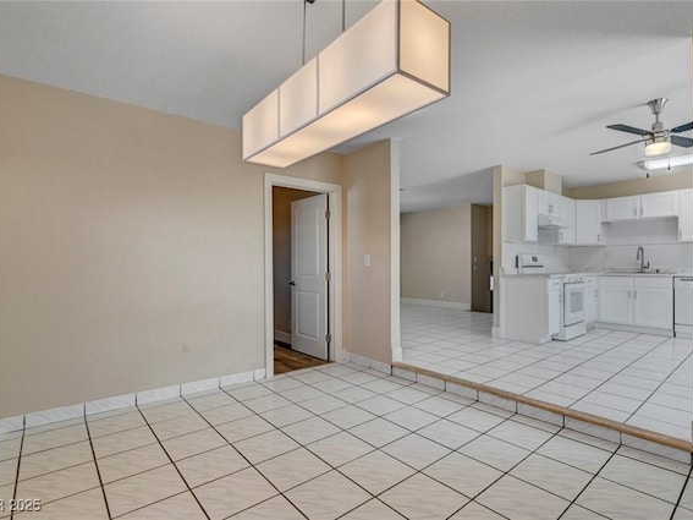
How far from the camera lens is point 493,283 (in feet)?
17.2

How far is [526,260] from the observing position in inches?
214

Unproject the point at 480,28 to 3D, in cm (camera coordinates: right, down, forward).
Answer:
(78, -134, 211)

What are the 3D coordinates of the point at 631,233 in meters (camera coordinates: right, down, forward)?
(4.81, -0.45, 6.03)

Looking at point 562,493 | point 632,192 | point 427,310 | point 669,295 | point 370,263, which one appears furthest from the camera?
point 427,310

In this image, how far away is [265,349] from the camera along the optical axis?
3863mm

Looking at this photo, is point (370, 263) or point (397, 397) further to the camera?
point (370, 263)

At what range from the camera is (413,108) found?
180cm

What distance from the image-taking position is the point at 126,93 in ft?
9.81

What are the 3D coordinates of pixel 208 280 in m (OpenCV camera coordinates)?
(-1.29, 0.20, 3.54)

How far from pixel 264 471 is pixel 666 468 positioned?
229 centimetres

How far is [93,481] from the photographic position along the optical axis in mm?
2078

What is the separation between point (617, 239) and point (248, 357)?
6.28 m

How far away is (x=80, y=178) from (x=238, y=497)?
2615 mm

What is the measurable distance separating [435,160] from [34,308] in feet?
14.3

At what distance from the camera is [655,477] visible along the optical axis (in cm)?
194

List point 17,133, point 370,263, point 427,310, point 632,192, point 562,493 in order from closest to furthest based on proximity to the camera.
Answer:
1. point 562,493
2. point 17,133
3. point 370,263
4. point 632,192
5. point 427,310

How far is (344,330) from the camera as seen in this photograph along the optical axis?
443cm

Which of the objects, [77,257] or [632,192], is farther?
[632,192]

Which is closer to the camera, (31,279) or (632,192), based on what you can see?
(31,279)

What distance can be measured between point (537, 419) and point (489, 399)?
0.38 m

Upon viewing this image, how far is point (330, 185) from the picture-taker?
4.39 m

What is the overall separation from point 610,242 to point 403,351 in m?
4.53
